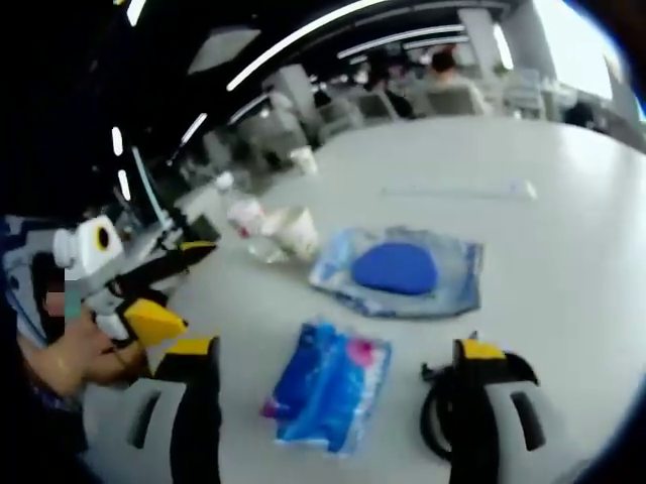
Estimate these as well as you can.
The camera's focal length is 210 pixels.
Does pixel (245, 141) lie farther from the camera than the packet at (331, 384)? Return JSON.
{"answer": true}
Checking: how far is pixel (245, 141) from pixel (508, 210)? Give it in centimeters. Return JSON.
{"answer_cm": 519.9}
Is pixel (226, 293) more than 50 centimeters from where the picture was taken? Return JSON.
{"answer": false}
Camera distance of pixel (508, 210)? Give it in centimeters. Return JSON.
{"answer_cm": 24.4}
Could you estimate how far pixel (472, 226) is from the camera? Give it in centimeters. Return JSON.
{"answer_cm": 25.6}
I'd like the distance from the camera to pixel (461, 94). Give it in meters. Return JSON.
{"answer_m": 1.048}
